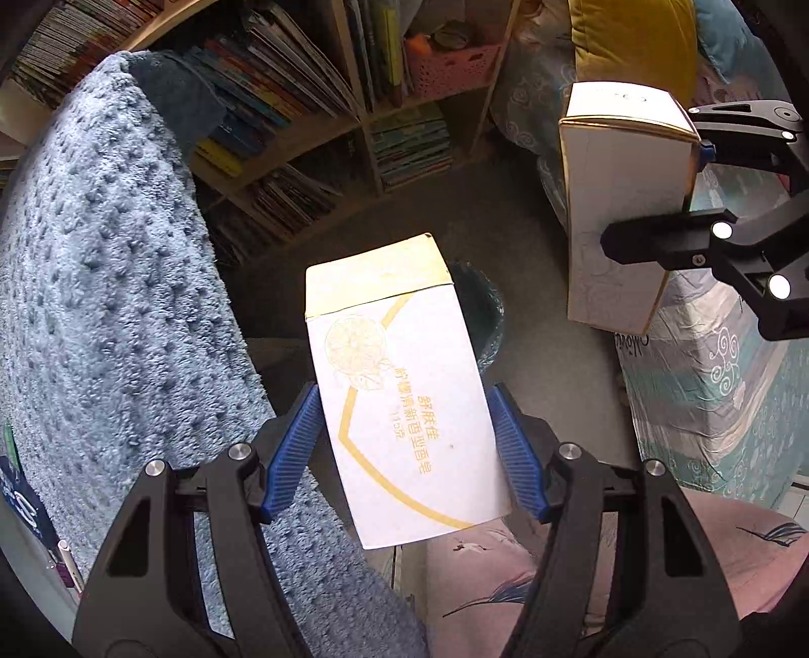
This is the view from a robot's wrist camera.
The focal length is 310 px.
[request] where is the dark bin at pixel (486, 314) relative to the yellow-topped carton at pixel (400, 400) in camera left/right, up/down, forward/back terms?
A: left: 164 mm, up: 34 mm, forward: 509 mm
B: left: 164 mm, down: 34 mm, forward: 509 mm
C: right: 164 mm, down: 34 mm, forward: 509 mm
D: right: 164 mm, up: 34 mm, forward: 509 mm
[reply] D
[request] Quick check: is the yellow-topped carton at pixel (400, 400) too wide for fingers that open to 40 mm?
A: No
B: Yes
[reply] B
